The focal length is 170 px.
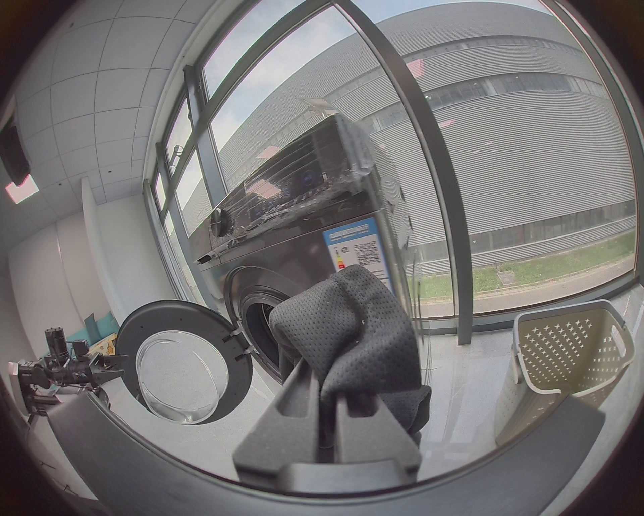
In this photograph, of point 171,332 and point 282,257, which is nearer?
point 282,257

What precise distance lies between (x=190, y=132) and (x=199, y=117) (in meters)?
0.352

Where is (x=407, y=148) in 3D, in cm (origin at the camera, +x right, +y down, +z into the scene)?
(34.6, -44.6, 60.2)

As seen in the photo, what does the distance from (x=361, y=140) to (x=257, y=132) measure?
123.2cm

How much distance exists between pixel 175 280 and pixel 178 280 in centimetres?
6.3

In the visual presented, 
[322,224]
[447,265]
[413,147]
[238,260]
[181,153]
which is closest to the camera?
[322,224]

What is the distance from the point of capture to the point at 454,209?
0.527 meters

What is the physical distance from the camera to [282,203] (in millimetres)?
222

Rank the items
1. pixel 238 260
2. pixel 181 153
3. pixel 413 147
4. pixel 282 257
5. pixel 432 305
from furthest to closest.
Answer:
1. pixel 181 153
2. pixel 432 305
3. pixel 413 147
4. pixel 238 260
5. pixel 282 257

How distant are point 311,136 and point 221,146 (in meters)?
1.644

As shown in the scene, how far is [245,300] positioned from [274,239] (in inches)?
9.12

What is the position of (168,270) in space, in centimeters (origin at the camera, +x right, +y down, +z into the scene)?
(-320.7, 26.6, 286.5)

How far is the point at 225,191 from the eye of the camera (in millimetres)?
1345

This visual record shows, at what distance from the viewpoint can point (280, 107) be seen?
0.861 metres

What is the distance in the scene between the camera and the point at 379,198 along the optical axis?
183mm

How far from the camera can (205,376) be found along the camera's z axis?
40.4cm

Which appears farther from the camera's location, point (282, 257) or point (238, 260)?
point (238, 260)

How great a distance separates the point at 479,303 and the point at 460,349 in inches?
9.92

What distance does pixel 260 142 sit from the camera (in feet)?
3.388

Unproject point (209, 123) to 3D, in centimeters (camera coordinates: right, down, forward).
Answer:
(-109.2, -128.8, 122.5)

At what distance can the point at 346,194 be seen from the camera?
7.21 inches

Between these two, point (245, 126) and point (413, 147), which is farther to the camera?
point (245, 126)

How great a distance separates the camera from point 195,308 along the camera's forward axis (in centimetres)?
43.0
